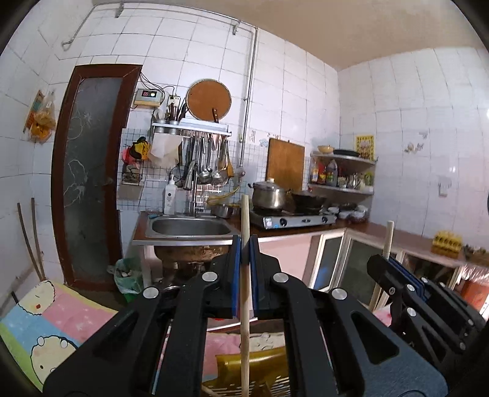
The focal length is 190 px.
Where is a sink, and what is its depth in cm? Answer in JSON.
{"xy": [189, 227], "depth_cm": 105.4}
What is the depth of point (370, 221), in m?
1.688
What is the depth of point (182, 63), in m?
1.200
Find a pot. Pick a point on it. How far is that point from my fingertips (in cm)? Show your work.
Where the fingertips would meet: pixel (244, 243), depth: about 13.1 cm
Pot: pixel (269, 195), depth: about 124.4 cm
Forward = object depth - fingertip depth = 124.4 - 13.1 = 111.3 cm
Right of the fingertips: about 16.5 cm
Down from the fingertips: about -2.6 cm
Distance = sqrt(forward^2 + right^2 + down^2) = sqrt(111.3^2 + 16.5^2 + (-2.6)^2) = 112.5 cm
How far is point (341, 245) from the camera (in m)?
1.405
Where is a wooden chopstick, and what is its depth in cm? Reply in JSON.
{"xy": [245, 305], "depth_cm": 10.3}
